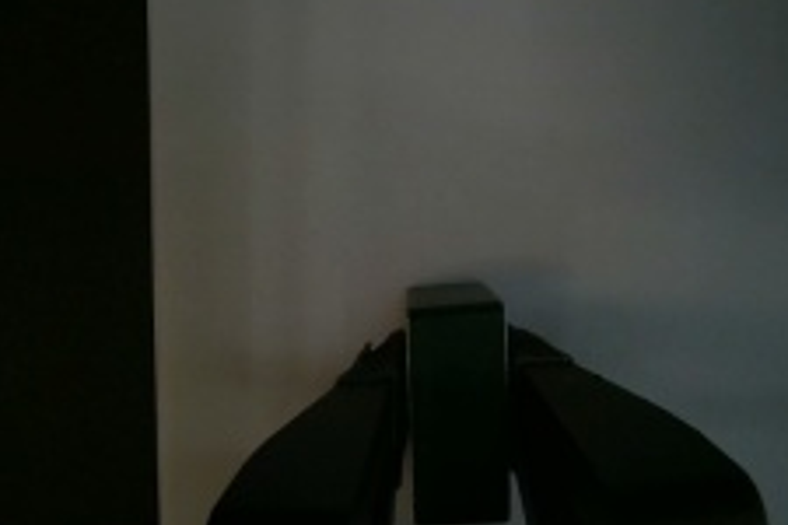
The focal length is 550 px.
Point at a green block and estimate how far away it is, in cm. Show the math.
Location: (457, 334)
Edge pixels: (410, 405), (505, 402)
Size in the image = √((505 − 410)² + (405 − 402)²) = 95 px
Real size ≈ 2.1 cm
Depth = focal length × real size / size in the image = 550 × 2.1 / 95 = 12.2 cm
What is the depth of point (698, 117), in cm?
15.2
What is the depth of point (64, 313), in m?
0.153
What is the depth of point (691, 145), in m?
0.153
